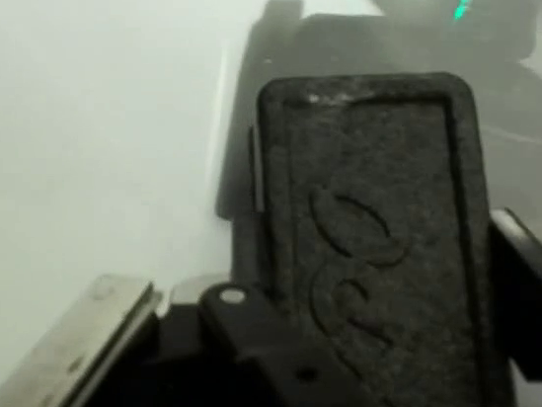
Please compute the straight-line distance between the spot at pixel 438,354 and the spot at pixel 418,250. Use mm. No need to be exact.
Around 22 mm.
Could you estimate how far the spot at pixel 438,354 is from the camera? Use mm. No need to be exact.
Around 146 mm.
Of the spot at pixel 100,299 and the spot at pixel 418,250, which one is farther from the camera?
The spot at pixel 418,250.
